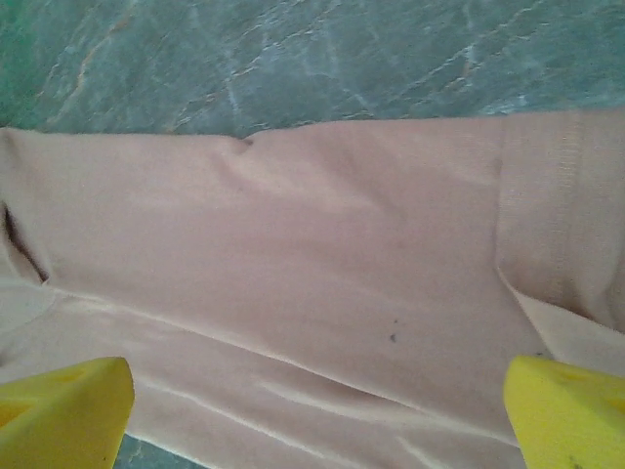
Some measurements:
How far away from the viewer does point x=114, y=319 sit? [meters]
It's about 0.295 m away.
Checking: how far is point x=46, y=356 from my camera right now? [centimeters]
I'd estimate 34.4 cm.
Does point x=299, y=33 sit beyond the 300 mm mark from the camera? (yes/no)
No.
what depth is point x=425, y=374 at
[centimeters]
Approximately 18.3 cm.
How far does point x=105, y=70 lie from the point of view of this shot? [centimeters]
Somewhere near 29.0 cm.
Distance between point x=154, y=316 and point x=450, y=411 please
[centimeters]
I'd say 20.4 cm.
